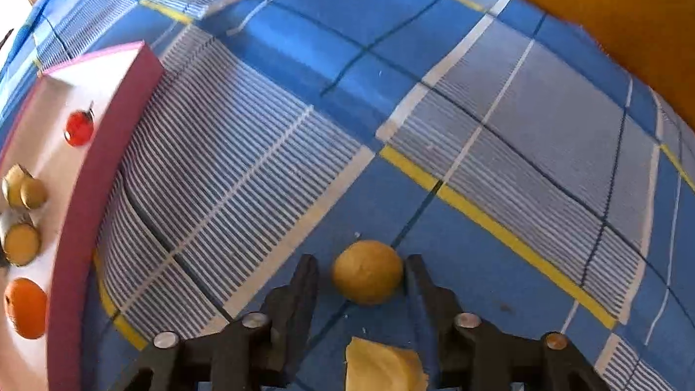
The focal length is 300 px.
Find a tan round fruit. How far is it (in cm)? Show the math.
Pixel: (367, 272)
Endpoints: (344, 296), (392, 248)
Size in pixels = √((392 - 344)² + (296 - 248)²) = 68 px
True size ≈ 2.6 cm
Distance = focal length · true size / size in pixels = 300 · 2.6 / 68 = 11.5 cm
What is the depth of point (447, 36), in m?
0.182
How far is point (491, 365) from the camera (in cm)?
5.8
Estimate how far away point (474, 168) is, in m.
0.145
